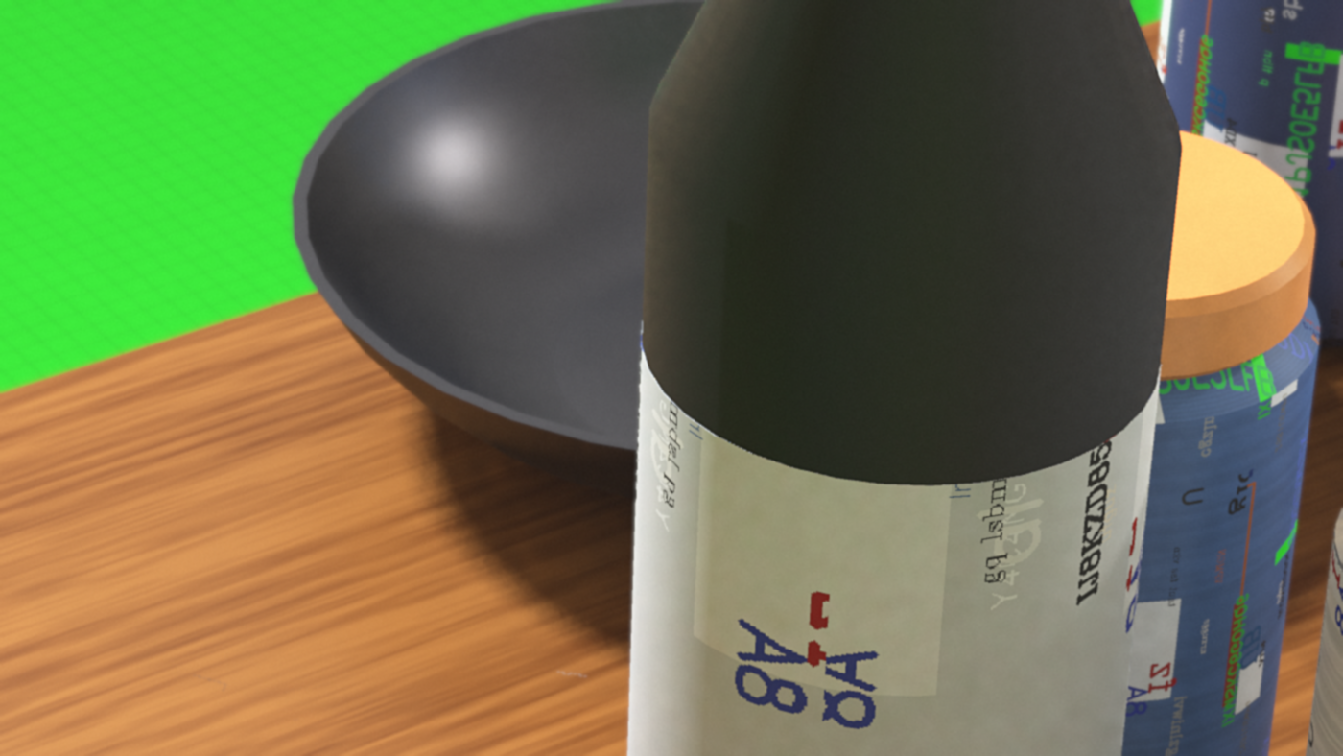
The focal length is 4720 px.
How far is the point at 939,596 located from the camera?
0.670 m

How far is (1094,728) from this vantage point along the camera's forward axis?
0.701m

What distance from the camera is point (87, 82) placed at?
272.4 centimetres

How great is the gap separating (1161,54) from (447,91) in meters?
0.149

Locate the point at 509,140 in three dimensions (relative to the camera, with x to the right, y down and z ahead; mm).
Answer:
(-34, -50, 998)

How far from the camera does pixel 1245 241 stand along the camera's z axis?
758 millimetres

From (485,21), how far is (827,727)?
2141 mm

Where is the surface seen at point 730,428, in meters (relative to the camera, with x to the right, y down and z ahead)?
(0.008, 0.007, 0.666)

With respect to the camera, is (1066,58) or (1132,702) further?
(1132,702)

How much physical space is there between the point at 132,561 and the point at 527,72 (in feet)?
0.525

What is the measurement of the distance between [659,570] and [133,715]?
195mm

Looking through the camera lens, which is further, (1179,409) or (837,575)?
(1179,409)

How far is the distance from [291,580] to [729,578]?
0.765ft

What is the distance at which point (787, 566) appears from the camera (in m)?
0.671

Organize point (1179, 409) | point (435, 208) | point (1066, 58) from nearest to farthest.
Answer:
point (1066, 58), point (1179, 409), point (435, 208)

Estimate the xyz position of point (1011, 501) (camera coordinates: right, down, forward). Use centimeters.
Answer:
(4.8, 1.7, 66.4)

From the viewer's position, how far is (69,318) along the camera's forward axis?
250.6cm

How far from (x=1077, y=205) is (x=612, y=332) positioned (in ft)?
1.086

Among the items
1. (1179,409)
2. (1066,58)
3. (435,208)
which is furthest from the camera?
(435,208)

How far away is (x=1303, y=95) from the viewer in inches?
37.12

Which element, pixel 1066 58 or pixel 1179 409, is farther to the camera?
pixel 1179 409

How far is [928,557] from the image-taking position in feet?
2.184

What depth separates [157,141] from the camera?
2.669 meters
